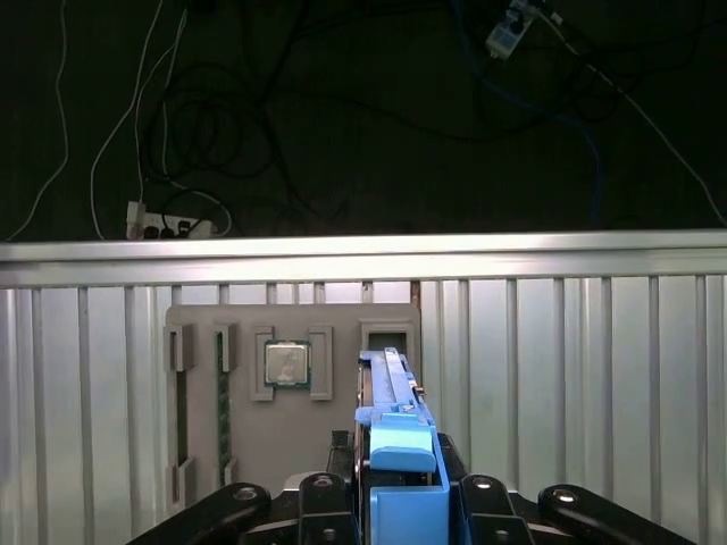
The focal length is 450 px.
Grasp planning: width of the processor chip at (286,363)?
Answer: around 1.4 inches
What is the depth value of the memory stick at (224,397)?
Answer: around 14.0 inches
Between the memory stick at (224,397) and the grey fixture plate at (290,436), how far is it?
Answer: around 2.4 inches
